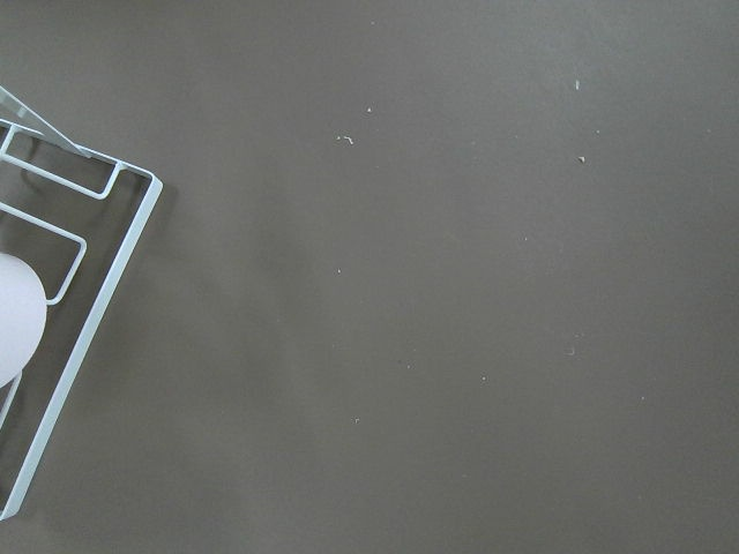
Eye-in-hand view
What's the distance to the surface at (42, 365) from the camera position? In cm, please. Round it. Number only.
34

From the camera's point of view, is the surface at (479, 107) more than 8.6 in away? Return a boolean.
true

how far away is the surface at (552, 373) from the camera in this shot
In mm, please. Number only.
342

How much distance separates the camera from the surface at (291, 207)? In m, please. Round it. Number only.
0.36

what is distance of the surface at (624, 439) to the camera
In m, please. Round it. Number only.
0.34

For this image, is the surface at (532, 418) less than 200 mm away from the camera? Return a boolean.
false

